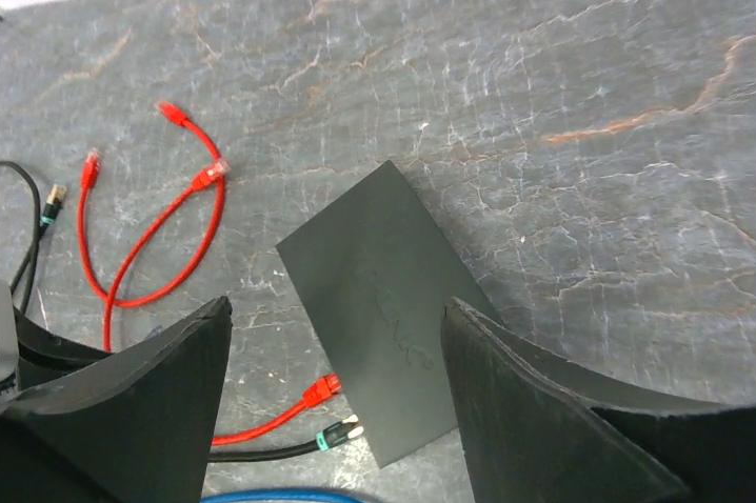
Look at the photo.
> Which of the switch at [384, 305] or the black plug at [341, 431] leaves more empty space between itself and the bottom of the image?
The switch
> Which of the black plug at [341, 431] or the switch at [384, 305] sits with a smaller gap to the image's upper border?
The switch
